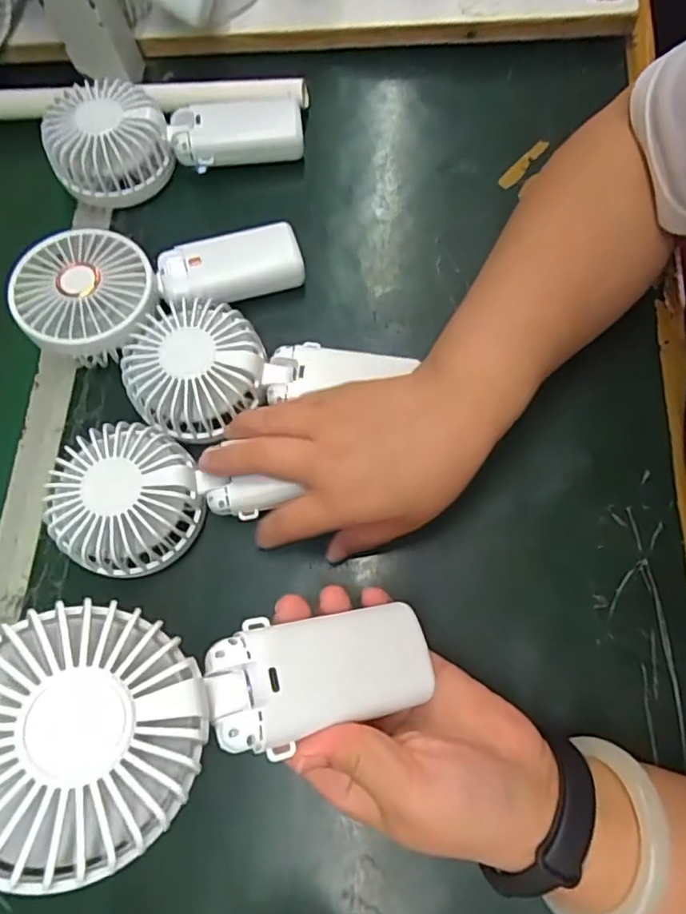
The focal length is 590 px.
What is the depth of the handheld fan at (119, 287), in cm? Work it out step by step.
Edge pixels: (7, 294), (303, 283)
Real size ~ 20.0 cm
Size in the image = sqrt((303 - 7)**2 + (294 - 283)**2) = 296 px
Distance = focal length * real size / size in the image = 590 * 20.0 / 296 = 39.9 cm
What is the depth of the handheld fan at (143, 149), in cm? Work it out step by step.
Edge pixels: (42, 144), (305, 144)
Real size ~ 19.6 cm
Size in the image = 305 - 42 = 263 px
Distance = focal length * real size / size in the image = 590 * 19.6 / 263 = 44.0 cm
